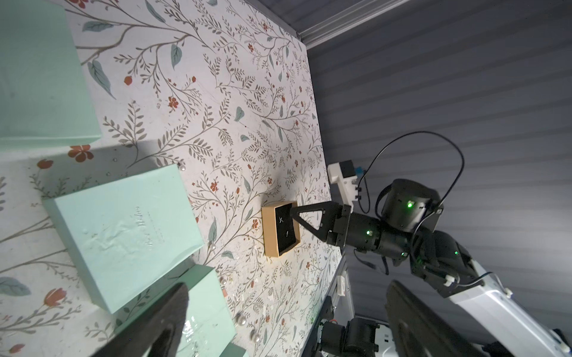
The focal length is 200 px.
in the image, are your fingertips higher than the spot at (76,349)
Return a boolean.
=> True
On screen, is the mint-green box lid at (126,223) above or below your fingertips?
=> Above
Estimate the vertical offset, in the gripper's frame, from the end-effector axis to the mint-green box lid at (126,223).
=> Down by 20 mm
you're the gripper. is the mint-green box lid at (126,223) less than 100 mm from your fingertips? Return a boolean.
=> False
